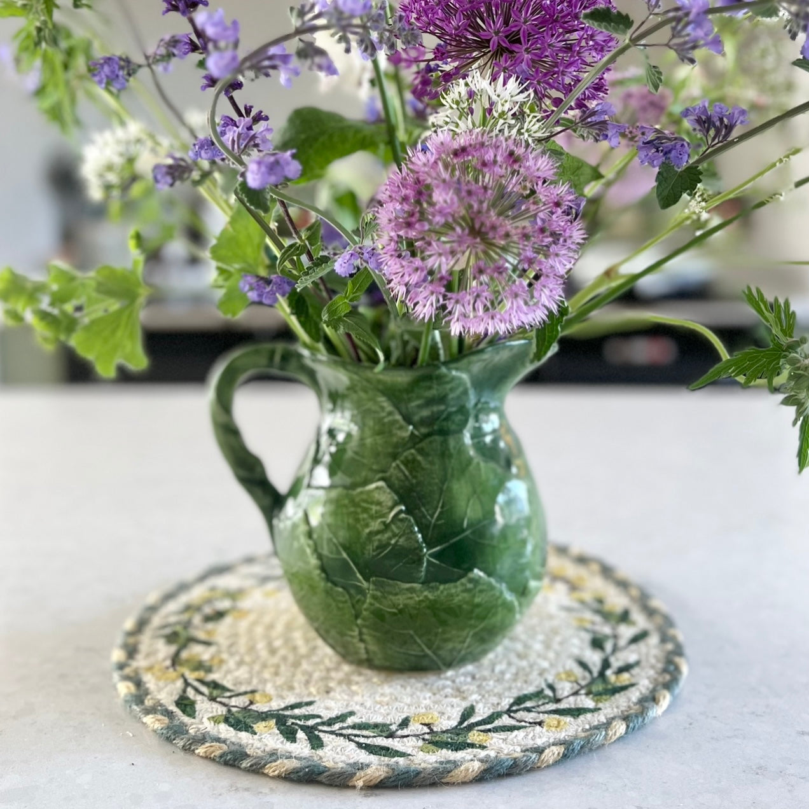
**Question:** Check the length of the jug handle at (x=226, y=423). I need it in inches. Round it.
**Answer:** close to 5 in

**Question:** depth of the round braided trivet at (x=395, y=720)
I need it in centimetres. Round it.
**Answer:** That's 91 cm.

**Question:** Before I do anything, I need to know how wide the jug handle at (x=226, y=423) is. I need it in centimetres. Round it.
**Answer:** Approximately 7 cm.

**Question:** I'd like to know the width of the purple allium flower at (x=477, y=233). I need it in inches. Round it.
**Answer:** About 4 in, judging by the image.

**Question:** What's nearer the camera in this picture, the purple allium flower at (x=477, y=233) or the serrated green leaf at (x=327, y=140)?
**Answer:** It's the purple allium flower.

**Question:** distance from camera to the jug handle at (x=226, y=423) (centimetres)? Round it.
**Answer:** 101 cm or so.

